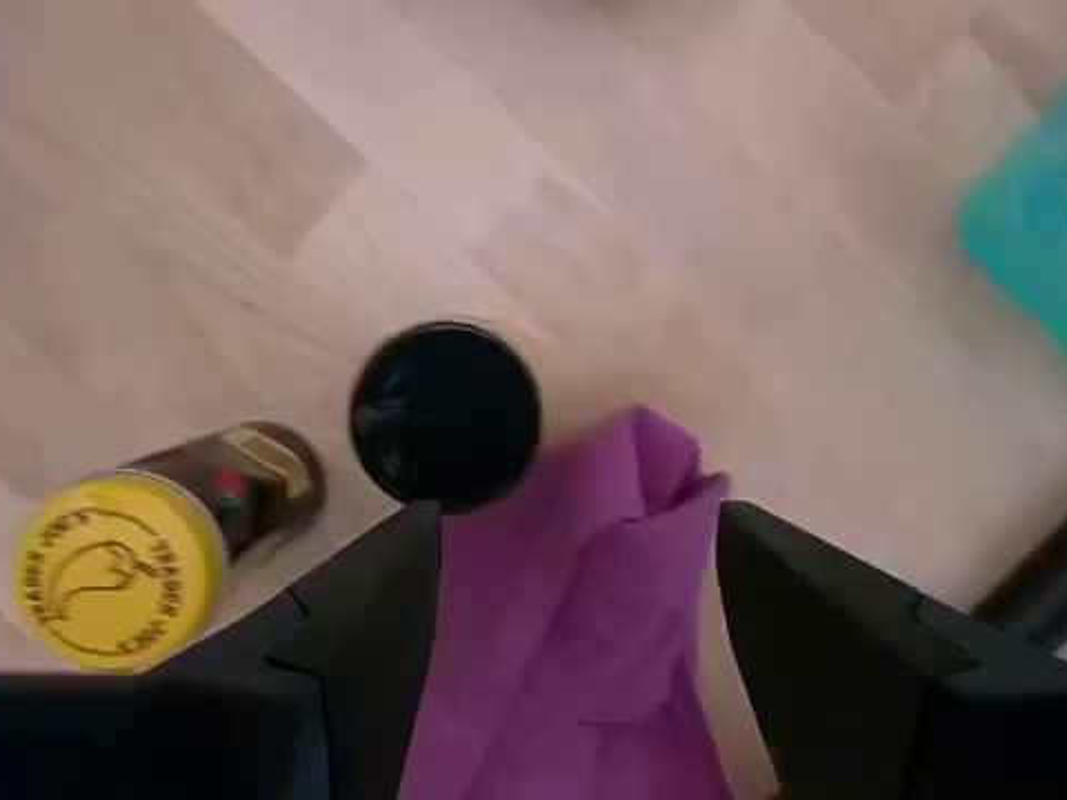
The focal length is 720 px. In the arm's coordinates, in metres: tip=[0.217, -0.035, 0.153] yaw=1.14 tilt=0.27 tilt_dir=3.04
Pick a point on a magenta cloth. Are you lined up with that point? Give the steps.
Magenta cloth: at (596, 601)
Spot straight below the gripper: (581, 408)
Error right in the image: about 0.005 m
Error up in the image: about -0.054 m
Image right, in the arm's axes = (cos(yaw), sin(yaw)) = (cos(1.14), sin(1.14)) = (0.418, 0.909)
Image up, in the arm's axes = (-sin(yaw), cos(yaw)) = (-0.909, 0.418)
Move = error right * image right + error up * image up = 0.005 * (0.418, 0.909) + (-0.054) * (-0.909, 0.418) = (0.051, -0.018) m
Goal = tip + move = (0.217, -0.035) + (0.051, -0.018) = (0.268, -0.053) m
Distance to move = sqrt(0.051^2 + (-0.018)^2) = 0.054 m
Lined up (within 0.02 m)? 0.054 >= 0.02, so no
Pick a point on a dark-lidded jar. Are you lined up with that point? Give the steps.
Dark-lidded jar: at (445, 416)
Spot straight below the gripper: (581, 408)
Error right in the image: about -0.031 m
Error up in the image: about 0.010 m
Image right, in the arm's axes = (cos(yaw), sin(yaw)) = (cos(1.14), sin(1.14)) = (0.418, 0.909)
Image up, in the arm's axes = (-sin(yaw), cos(yaw)) = (-0.909, 0.418)
Move = error right * image right + error up * image up = -0.031 * (0.418, 0.909) + 0.010 * (-0.909, 0.418) = (-0.022, -0.024) m
Goal = tip + move = (0.217, -0.035) + (-0.022, -0.024) = (0.195, -0.059) m
Distance to move = sqrt((-0.022)^2 + (-0.024)^2) = 0.033 m
Lined up (within 0.02 m)? 0.033 >= 0.02, so no
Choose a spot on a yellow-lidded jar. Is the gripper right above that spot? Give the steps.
Yellow-lidded jar: at (118, 572)
Spot straight below the gripper: (581, 408)
Error right in the image: about -0.110 m
Error up in the image: about -0.029 m
Image right, in the arm's axes = (cos(yaw), sin(yaw)) = (cos(1.14), sin(1.14)) = (0.418, 0.909)
Image up, in the arm's axes = (-sin(yaw), cos(yaw)) = (-0.909, 0.418)
Move = error right * image right + error up * image up = -0.110 * (0.418, 0.909) + (-0.029) * (-0.909, 0.418) = (-0.020, -0.112) m
Goal = tip + move = (0.217, -0.035) + (-0.020, -0.112) = (0.197, -0.147) m
Distance to move = sqrt((-0.020)^2 + (-0.112)^2) = 0.114 m
Lined up (within 0.02 m)? 0.114 >= 0.02, so no
